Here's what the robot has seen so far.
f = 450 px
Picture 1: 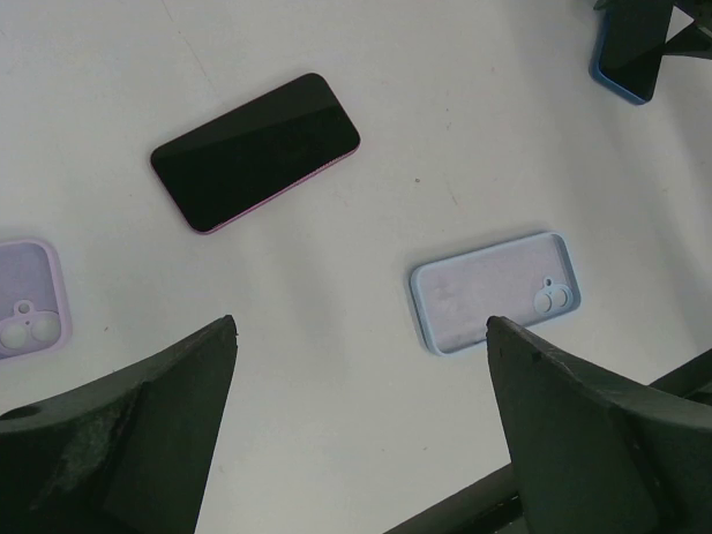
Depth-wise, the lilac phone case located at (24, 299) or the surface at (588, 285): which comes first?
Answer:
The lilac phone case located at (24, 299).
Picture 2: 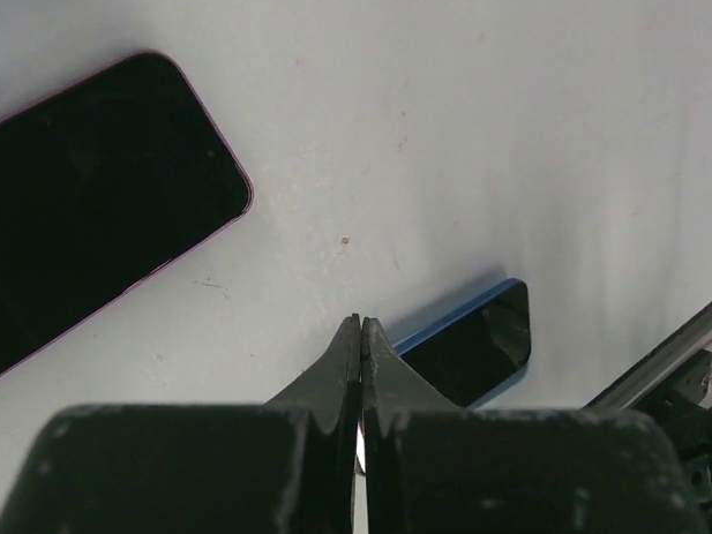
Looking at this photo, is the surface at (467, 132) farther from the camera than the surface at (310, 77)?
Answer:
Yep.
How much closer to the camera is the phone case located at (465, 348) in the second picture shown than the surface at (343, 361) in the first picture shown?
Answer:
57 millimetres.
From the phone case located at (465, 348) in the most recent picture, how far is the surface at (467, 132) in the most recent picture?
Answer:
About 132 millimetres.
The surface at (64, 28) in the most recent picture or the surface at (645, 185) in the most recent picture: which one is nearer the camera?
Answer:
The surface at (64, 28) in the most recent picture.
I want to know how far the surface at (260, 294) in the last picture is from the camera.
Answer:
About 219 millimetres.
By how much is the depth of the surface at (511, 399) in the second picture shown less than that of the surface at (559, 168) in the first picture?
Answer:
66 millimetres.
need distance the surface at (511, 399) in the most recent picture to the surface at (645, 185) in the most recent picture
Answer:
About 205 millimetres.
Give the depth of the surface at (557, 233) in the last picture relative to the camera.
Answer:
About 320 millimetres.
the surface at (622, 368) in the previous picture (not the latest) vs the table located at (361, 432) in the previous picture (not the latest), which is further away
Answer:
The surface at (622, 368) in the previous picture (not the latest).
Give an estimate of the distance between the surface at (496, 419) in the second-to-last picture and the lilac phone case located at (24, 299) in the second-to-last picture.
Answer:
About 355 millimetres.
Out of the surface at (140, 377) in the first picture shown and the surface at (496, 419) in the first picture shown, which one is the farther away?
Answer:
The surface at (496, 419) in the first picture shown.
